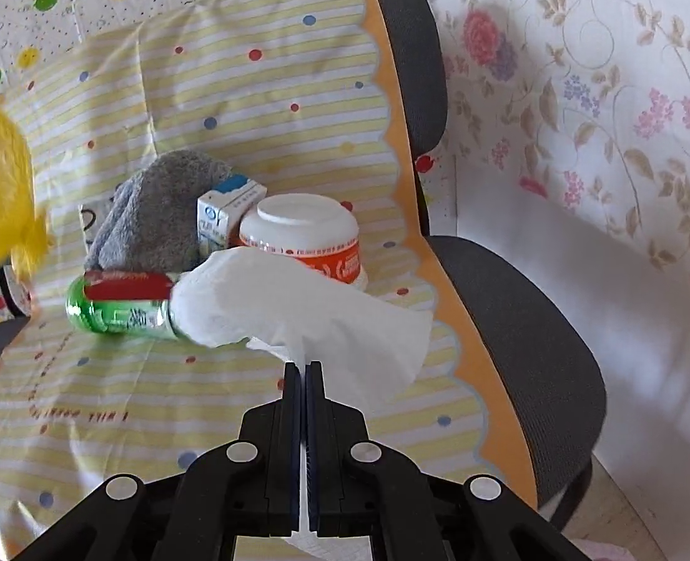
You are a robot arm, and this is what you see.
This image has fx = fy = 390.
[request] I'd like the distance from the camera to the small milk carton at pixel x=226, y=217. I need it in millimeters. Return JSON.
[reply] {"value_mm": 348}
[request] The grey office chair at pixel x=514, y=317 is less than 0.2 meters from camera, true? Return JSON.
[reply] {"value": false}
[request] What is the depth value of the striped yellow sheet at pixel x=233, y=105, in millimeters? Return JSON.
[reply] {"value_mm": 403}
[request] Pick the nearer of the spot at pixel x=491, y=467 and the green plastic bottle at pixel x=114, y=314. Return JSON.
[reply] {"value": "spot at pixel x=491, y=467"}
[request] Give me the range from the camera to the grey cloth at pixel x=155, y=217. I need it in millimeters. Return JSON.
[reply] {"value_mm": 366}
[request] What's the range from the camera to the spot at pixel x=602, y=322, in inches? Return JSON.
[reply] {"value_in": 21.4}
